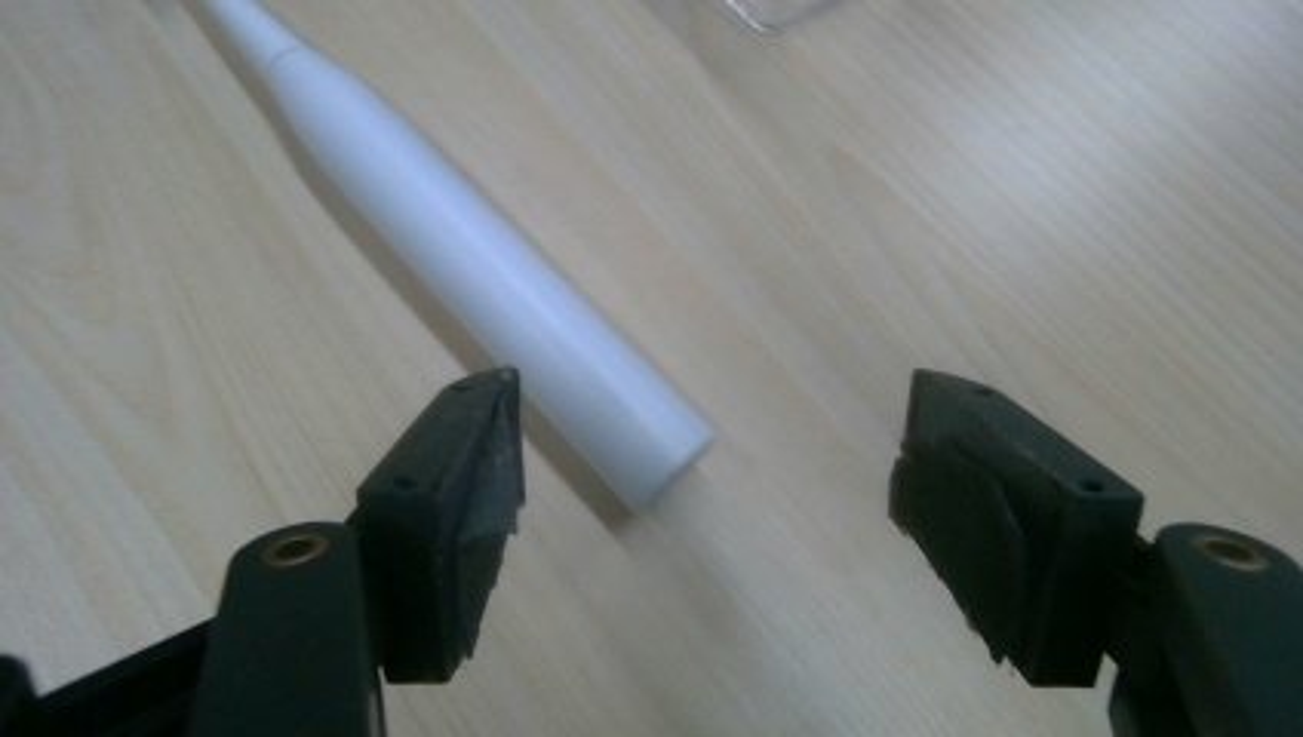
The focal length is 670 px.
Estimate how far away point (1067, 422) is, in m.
0.184
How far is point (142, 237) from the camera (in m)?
0.167
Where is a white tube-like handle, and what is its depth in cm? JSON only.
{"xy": [616, 409], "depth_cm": 14.8}
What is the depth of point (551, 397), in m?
0.152
